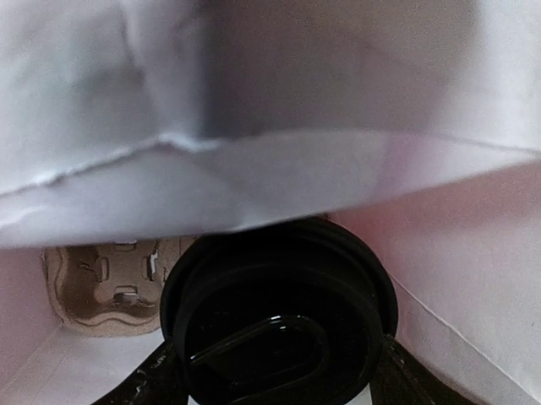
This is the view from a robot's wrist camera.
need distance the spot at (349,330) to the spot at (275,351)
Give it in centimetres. roughly 2.4 cm
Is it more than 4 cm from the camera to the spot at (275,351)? Yes
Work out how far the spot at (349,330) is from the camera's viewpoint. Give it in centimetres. Maybe 7.8 cm.
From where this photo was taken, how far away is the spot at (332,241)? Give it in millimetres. Approximately 89 mm.
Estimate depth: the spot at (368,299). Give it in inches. The camera is 3.1 in from the spot at (368,299).
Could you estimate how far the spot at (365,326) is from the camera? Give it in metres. Roughly 0.077 m.
